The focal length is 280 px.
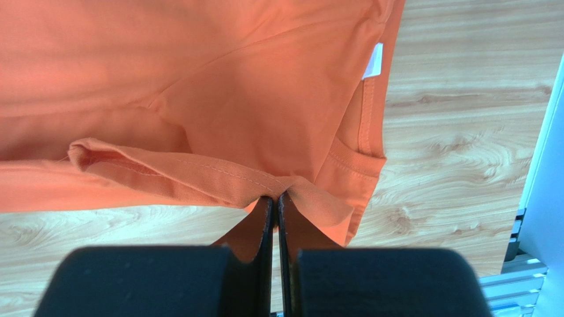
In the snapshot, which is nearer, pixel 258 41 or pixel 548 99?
pixel 258 41

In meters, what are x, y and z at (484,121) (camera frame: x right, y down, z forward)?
(0.223, -0.039, 0.304)

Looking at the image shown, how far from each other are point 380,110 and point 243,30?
149 millimetres

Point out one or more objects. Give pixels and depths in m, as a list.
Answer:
- orange t-shirt (218, 86): 0.251 m

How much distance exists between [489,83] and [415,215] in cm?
16.1

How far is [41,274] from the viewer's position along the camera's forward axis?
0.298 metres

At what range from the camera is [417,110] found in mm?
288

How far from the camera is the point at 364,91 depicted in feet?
0.874

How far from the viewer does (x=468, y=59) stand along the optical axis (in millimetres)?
276

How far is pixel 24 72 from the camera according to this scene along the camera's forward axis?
0.751ft

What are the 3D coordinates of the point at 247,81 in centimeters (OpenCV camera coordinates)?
(-2.7, -6.8, 25.4)

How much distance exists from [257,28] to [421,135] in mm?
199

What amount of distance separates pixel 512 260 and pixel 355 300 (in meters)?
0.499

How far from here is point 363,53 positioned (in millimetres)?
249

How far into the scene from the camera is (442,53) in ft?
0.888

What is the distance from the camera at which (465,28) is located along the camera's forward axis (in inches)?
10.43

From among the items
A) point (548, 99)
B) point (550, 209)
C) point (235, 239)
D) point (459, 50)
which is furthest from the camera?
point (550, 209)

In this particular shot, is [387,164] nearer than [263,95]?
No
